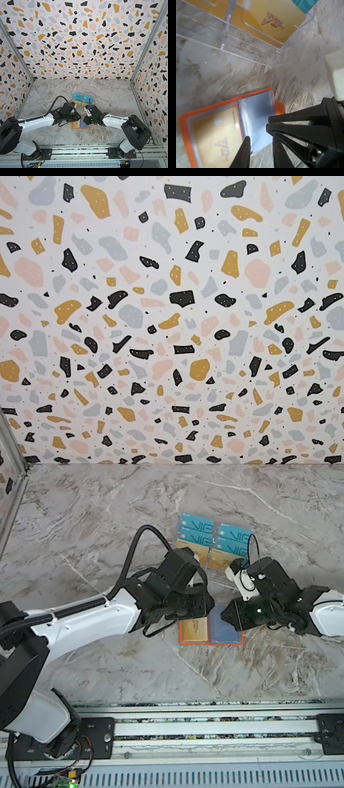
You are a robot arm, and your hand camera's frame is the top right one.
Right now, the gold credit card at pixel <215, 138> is 0.068 m from the gripper tips.
